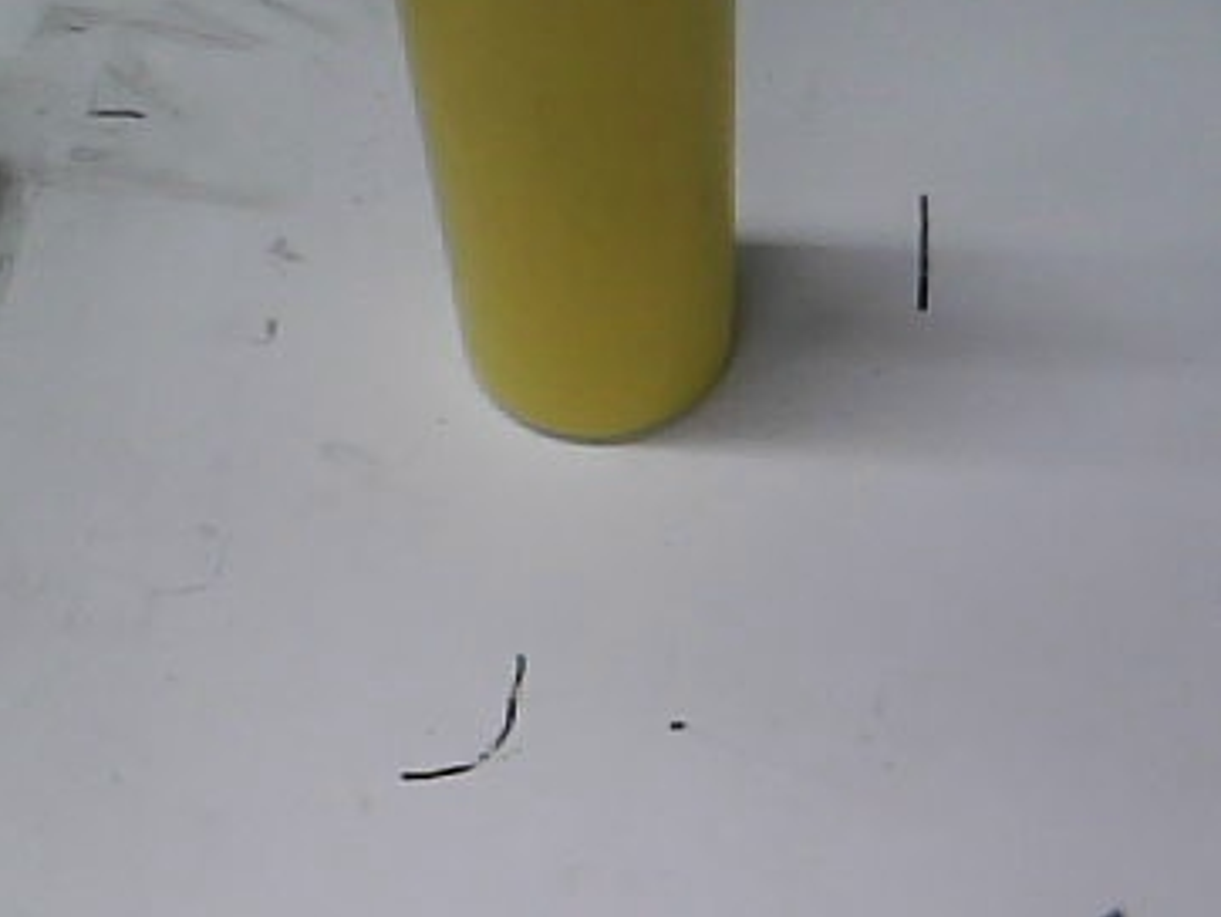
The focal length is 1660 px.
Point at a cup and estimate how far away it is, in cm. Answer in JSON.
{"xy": [568, 25], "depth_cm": 27.8}
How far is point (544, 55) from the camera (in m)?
0.284
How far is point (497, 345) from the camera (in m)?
0.363
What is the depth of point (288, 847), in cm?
32.7
